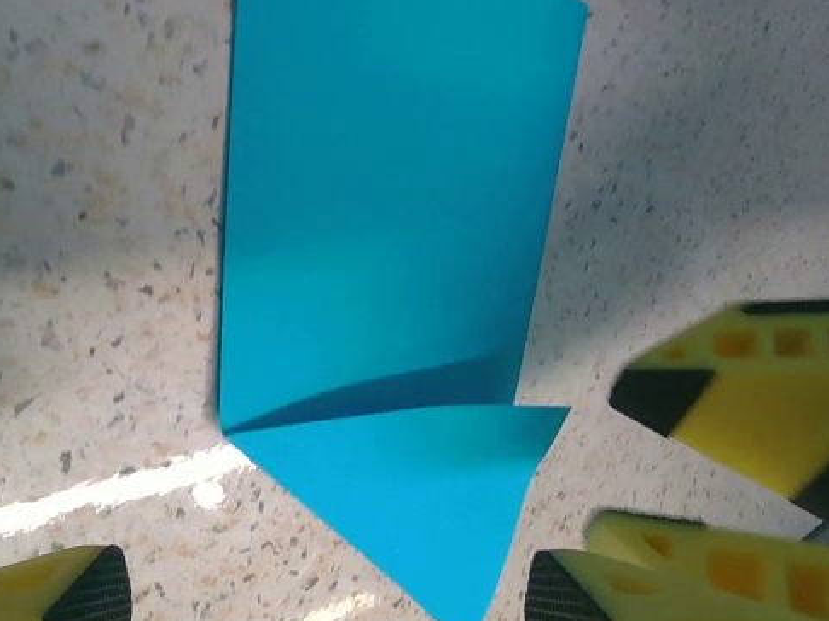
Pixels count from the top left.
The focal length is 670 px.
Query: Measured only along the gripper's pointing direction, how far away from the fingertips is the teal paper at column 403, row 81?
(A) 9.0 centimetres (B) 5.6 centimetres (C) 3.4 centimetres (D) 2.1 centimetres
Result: A
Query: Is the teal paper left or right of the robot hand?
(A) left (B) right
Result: B
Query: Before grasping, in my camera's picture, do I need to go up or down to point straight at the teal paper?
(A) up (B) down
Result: A
